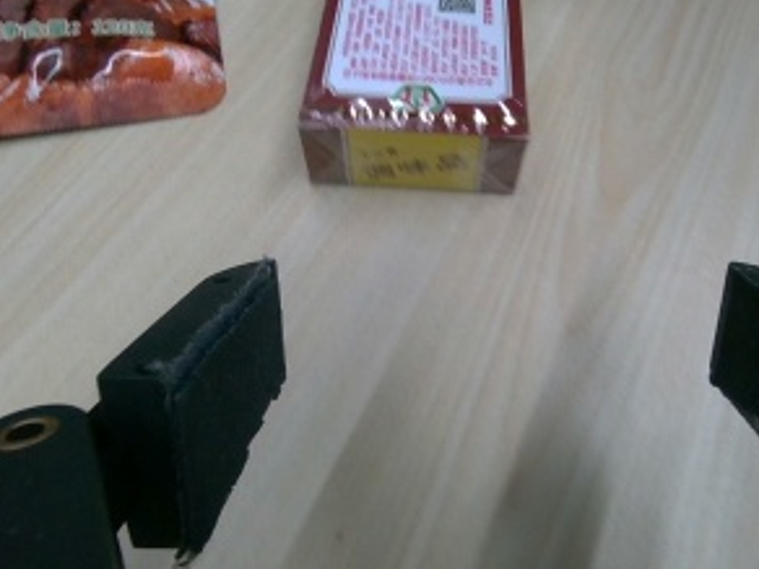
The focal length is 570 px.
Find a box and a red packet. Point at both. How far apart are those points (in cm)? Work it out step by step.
Box: at (414, 107), depth ≈ 14.6 cm
Red packet: at (61, 35), depth ≈ 17.3 cm
Offset in the image plane ≈ 11.5 cm
Depth offset = 17.3 - 14.6 = 2.7 cm
Distance = √(offset in the image plane² + depth offset²) = √(11.5² + 2.7²) = 11.8 cm
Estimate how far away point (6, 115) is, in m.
0.162
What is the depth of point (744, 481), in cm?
12.7
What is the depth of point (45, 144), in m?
0.162
